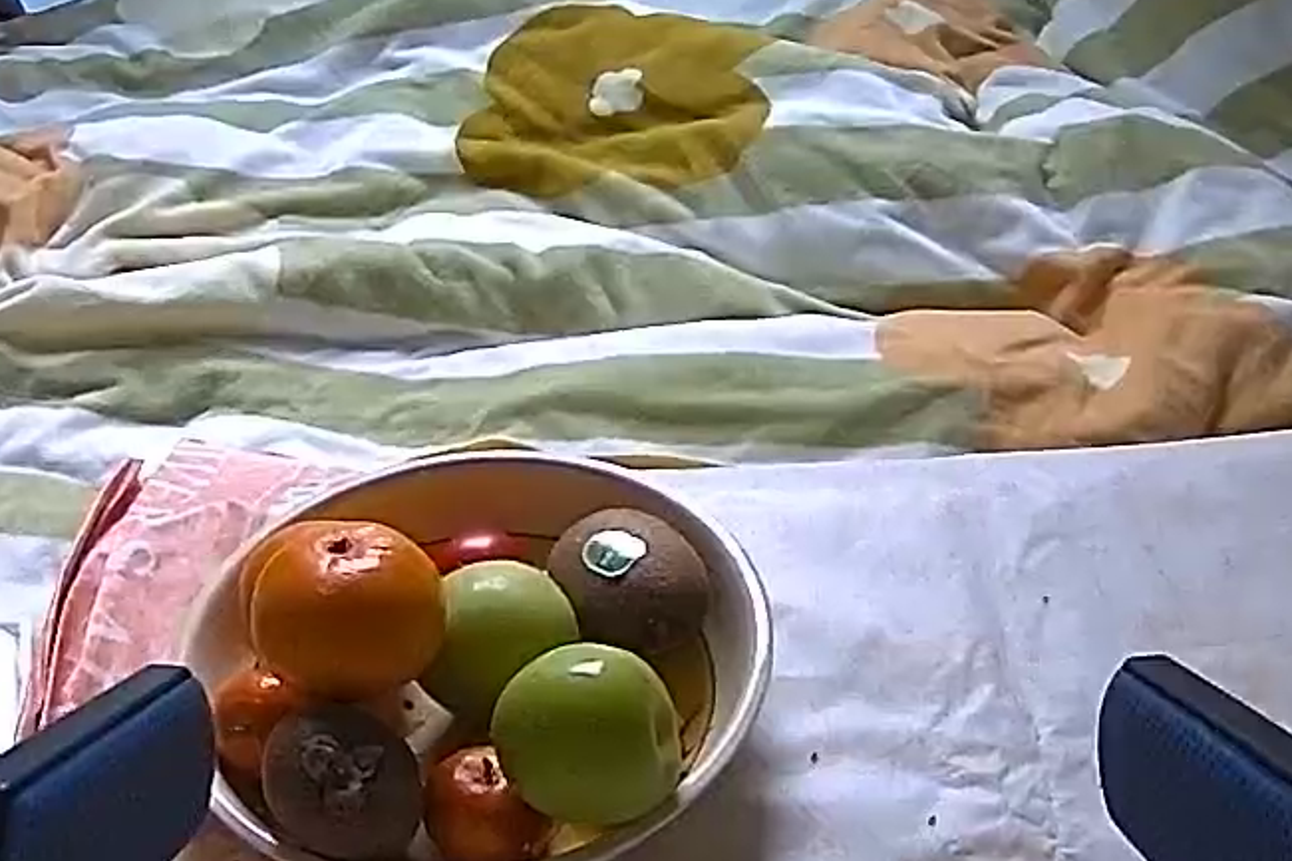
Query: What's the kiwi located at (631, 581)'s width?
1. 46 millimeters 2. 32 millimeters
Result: 1.
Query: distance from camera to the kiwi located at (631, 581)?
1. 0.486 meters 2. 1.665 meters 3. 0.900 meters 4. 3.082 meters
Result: 1.
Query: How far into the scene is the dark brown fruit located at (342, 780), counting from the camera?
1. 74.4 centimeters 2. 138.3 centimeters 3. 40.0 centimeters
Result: 3.
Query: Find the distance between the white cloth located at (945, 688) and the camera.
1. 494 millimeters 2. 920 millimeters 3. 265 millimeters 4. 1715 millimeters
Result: 1.
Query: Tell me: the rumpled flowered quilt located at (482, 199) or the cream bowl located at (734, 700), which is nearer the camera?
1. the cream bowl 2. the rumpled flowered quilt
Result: 1.
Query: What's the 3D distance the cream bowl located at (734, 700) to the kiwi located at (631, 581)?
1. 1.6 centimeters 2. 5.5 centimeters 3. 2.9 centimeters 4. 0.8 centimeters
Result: 2.
